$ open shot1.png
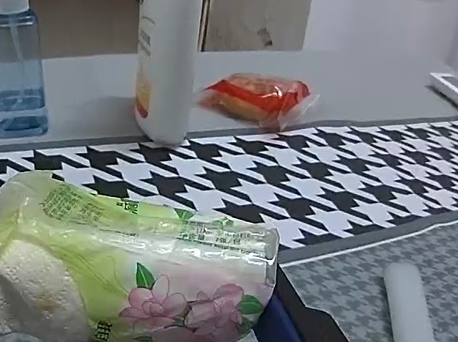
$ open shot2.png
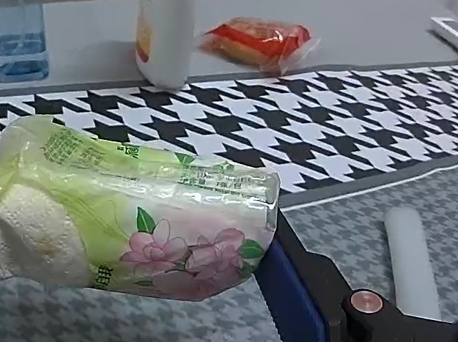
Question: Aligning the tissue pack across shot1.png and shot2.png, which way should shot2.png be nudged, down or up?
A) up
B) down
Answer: B) down

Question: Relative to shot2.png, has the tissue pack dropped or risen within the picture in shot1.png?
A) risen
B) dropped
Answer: B) dropped

